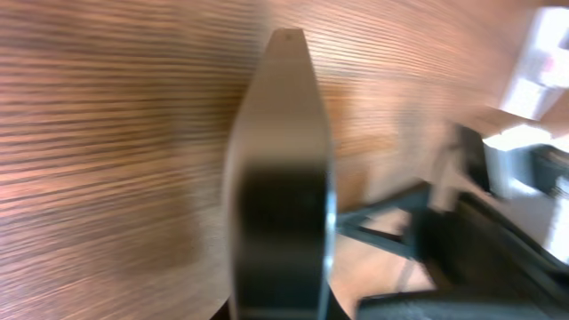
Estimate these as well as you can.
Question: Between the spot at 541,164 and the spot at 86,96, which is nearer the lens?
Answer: the spot at 86,96

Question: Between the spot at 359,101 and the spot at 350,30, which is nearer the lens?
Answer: the spot at 350,30

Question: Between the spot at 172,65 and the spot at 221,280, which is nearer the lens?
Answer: the spot at 172,65

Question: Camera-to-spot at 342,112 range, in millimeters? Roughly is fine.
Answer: 183 mm

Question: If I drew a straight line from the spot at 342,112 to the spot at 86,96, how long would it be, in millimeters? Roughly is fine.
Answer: 136 mm

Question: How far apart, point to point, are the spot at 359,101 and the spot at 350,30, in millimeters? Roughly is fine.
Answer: 47 mm

